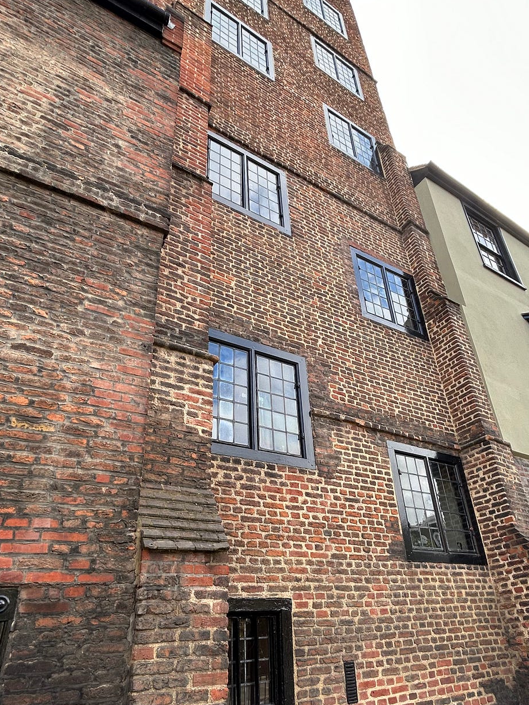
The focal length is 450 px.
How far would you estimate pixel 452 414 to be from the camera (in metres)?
7.72

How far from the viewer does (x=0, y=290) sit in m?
3.85

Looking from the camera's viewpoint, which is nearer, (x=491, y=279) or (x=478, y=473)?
(x=478, y=473)

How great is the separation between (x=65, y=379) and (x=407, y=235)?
27.4 ft

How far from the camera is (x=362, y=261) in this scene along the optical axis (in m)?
8.85

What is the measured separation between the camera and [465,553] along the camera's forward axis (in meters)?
6.26

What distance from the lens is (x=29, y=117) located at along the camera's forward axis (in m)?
5.06

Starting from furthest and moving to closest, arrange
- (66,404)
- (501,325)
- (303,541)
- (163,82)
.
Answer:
(501,325) > (163,82) > (303,541) > (66,404)

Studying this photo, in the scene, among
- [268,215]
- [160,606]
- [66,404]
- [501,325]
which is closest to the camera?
[160,606]

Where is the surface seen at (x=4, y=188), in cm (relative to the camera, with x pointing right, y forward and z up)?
(-232, 441, 144)

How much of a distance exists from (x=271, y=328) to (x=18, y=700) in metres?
4.84

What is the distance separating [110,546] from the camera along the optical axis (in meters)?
3.22

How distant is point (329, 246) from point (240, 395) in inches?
153

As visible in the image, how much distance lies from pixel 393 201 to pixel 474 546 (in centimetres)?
773

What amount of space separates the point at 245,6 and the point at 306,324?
8.72 m

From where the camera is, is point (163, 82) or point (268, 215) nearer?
point (163, 82)

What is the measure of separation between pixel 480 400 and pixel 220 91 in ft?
23.7

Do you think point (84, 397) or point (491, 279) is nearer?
point (84, 397)

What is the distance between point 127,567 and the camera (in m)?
3.19

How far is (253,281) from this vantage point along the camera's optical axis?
6739 millimetres

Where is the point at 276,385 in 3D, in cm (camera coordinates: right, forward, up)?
(18, 605, -47)

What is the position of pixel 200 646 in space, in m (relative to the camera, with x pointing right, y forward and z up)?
(-0.44, 2.94, -2.06)

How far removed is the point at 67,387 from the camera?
12.1 ft
